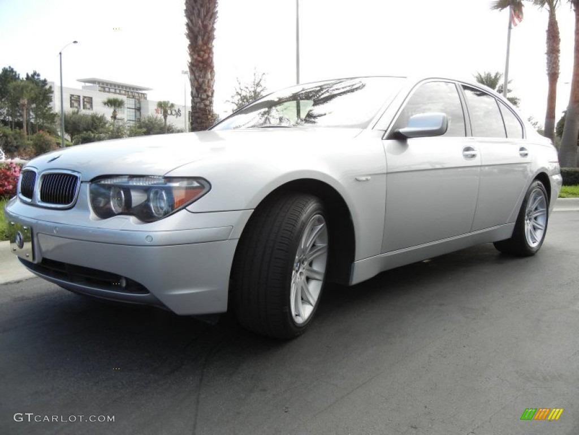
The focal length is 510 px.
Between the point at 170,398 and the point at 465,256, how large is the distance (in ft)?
11.9

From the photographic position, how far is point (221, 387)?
92.7 inches

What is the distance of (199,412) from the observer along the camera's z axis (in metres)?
2.14

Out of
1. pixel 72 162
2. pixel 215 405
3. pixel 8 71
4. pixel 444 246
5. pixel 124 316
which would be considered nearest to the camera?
pixel 215 405

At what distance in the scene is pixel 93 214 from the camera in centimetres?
238

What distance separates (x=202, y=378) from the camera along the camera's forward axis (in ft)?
8.00

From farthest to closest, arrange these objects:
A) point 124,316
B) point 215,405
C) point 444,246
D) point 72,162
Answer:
point 444,246 → point 124,316 → point 72,162 → point 215,405

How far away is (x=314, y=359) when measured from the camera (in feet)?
8.68

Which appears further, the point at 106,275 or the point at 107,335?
the point at 107,335

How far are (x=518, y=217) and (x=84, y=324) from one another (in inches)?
148

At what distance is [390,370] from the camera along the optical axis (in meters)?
2.56

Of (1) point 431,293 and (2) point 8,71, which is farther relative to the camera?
(2) point 8,71

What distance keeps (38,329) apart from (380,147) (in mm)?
2316

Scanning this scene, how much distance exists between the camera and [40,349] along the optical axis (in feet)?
8.91

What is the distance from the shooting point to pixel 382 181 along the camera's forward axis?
3115 mm

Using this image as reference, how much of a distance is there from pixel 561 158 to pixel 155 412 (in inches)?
706

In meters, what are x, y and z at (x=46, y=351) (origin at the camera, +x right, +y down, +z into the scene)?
(-1.28, 0.71, 2.69)

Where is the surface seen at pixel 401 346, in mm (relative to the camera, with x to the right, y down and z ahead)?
(627, 722, 2857)

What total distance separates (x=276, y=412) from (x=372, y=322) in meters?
1.21

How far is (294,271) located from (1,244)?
3.26 m

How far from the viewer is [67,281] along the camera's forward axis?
2.51 m

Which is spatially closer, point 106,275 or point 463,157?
point 106,275

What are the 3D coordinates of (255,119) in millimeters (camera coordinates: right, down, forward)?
(-258, -752, 3902)
